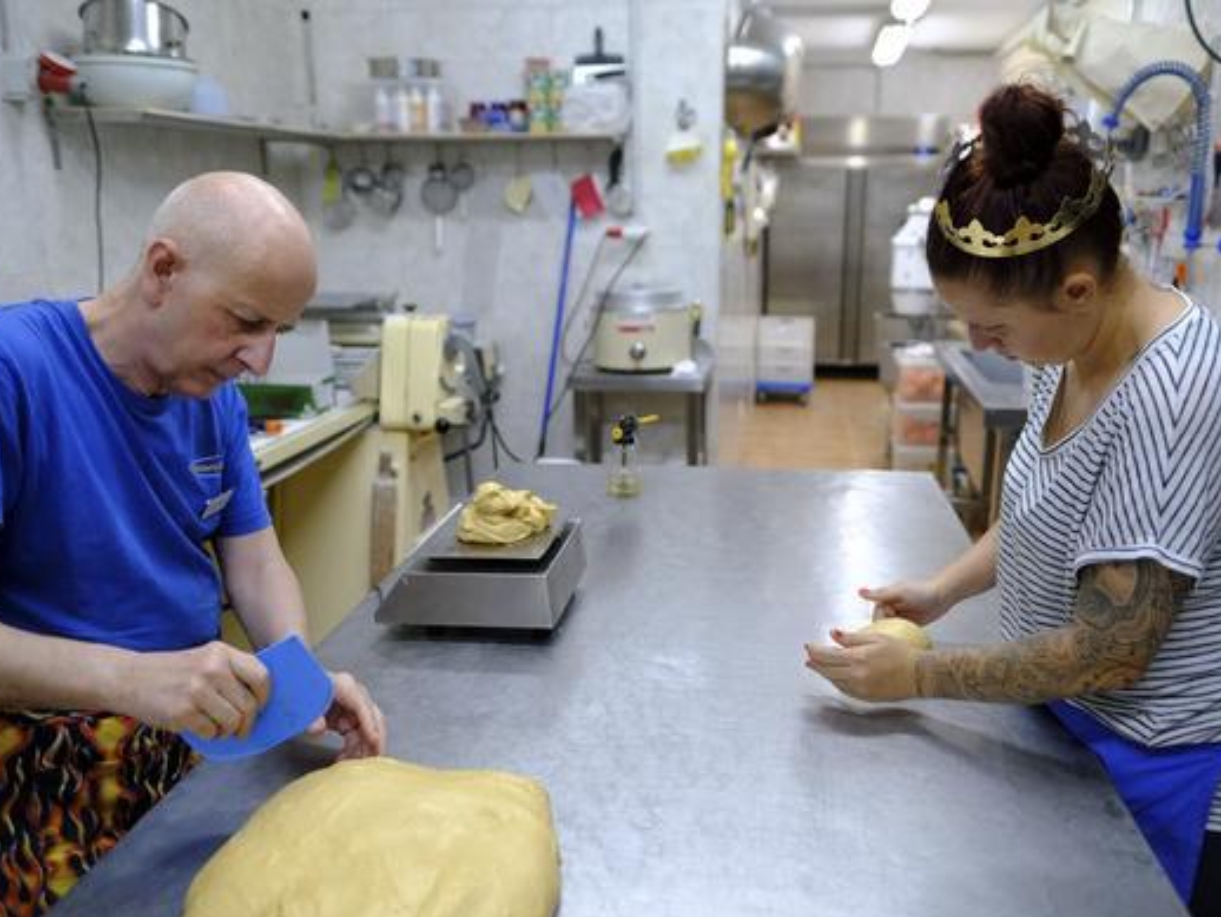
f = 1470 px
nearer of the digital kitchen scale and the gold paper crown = gold paper crown
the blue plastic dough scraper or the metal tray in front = blue plastic dough scraper
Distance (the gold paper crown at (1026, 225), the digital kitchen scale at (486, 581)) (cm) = 92
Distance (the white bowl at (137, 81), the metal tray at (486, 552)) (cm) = 179
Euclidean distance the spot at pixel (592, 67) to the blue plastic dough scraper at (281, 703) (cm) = 334
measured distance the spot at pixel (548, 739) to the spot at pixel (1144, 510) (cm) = 79
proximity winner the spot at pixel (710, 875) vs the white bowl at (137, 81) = spot at pixel (710, 875)
